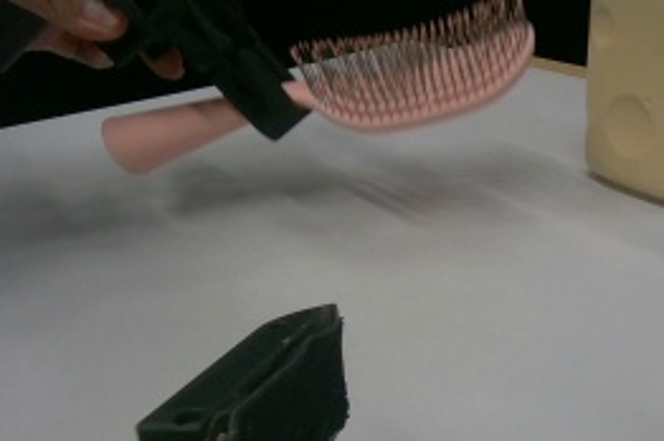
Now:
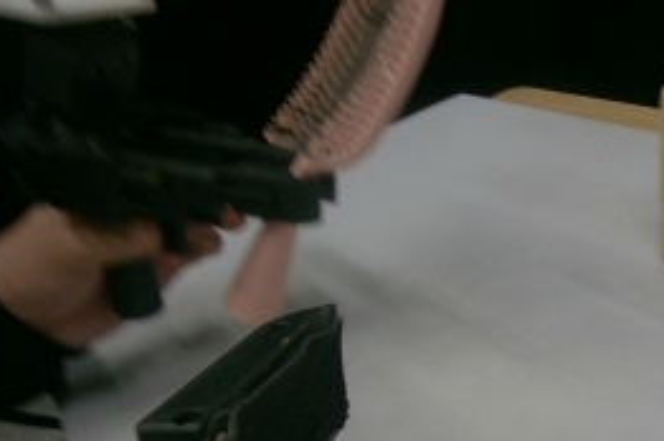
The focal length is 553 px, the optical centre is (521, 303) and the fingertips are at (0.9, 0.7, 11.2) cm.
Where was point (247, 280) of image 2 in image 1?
[130, 122]
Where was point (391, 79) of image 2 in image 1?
out of view
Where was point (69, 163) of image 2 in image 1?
out of view
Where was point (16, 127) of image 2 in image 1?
out of view
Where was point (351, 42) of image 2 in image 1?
out of view
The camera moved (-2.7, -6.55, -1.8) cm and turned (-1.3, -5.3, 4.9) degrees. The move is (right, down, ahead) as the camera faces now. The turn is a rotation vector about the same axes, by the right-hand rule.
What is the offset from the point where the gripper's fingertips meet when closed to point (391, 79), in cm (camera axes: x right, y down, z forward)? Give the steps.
Match in image 1: out of view, so can't triangulate
Depth by eye ~ 21.6 cm
Right of the camera = (x - centre x) * depth / focal length = (391 - 521) * 21.6 / 553 = -5.1 cm
Down from the camera = (y - centre y) * depth / focal length = (79 - 303) * 21.6 / 553 = -8.7 cm
From the fingertips = (right, down, depth) - fingertips = (-5.1, -8.7, 21.6) - (0.9, 0.7, 11.2) = (-6.0, -9.4, 10.4) cm
If I closed now, would that point be between the fingertips? no
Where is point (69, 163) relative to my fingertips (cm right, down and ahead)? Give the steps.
Match in image 1: out of view, so can't triangulate
Depth by eye ~ 22.5 cm
Right of the camera ~ -18.6 cm
Down from the camera ~ -5.8 cm
From the fingertips = (right, down, depth) - fingertips = (-18.6, -5.8, 22.5) - (0.9, 0.7, 11.2) = (-19.5, -6.5, 11.3) cm
If I closed now, would that point be between the fingertips? no
